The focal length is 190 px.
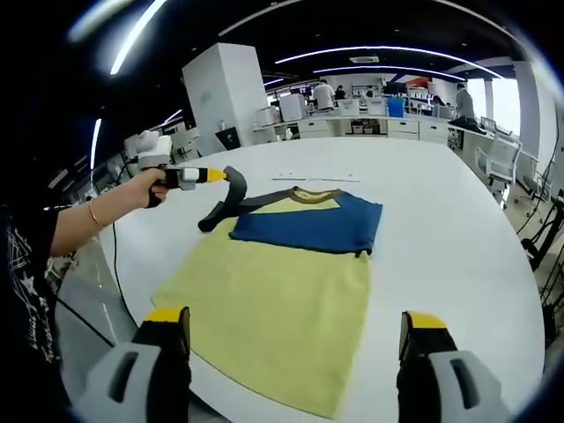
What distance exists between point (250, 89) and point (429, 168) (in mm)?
3028

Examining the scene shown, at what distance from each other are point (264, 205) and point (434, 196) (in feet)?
1.442

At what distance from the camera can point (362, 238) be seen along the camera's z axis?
0.977 ft

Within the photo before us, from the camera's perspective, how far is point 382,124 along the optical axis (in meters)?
3.605

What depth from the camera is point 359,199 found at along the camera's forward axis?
406 mm

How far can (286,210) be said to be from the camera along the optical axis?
0.430m

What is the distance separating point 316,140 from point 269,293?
96.3 cm

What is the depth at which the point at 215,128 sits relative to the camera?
2528 millimetres

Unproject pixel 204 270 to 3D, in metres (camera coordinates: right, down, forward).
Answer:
(-0.168, 0.087, 0.322)

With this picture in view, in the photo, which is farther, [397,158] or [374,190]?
[397,158]

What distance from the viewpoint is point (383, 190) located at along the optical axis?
0.426 meters

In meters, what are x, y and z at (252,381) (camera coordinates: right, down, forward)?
(-0.046, 0.181, 0.156)

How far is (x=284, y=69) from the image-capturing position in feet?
14.342

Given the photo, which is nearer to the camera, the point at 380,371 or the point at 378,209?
the point at 380,371

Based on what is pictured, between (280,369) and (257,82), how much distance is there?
11.677ft

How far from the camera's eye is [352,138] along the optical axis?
917mm

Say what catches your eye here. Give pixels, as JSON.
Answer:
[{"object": "dark sleeve", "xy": [220, 210]}]

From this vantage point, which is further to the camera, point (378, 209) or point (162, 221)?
point (162, 221)
